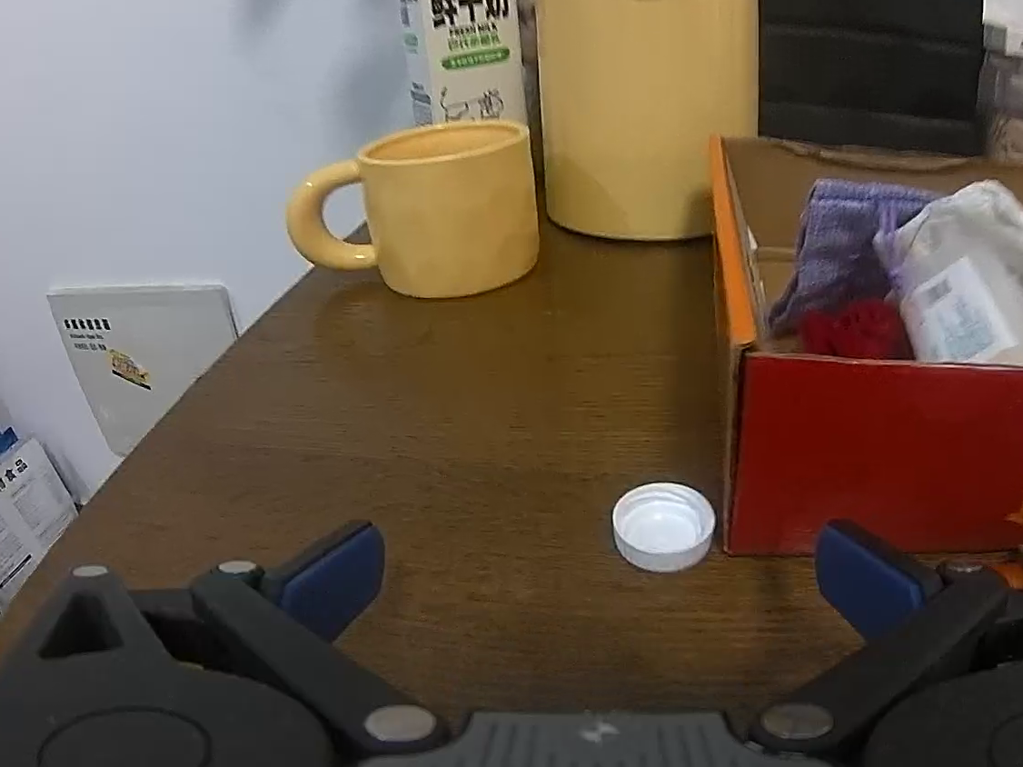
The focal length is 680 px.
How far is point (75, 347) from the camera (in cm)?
86.5
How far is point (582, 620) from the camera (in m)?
0.175
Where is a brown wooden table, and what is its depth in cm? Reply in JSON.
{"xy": [459, 406], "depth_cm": 26.4}
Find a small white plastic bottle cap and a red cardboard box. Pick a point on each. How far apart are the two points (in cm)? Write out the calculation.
Small white plastic bottle cap: at (664, 527), depth ≈ 19.1 cm
Red cardboard box: at (969, 451), depth ≈ 15.7 cm
Offset across the image ≈ 8.2 cm
Depth offset = 19.1 - 15.7 = 3.4 cm
Total distance = √(offset across the image² + depth offset²) = √(8.2² + 3.4²) = 8.9 cm
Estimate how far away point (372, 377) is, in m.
0.287
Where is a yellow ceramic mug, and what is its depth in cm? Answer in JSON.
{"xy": [445, 209], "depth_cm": 32.3}
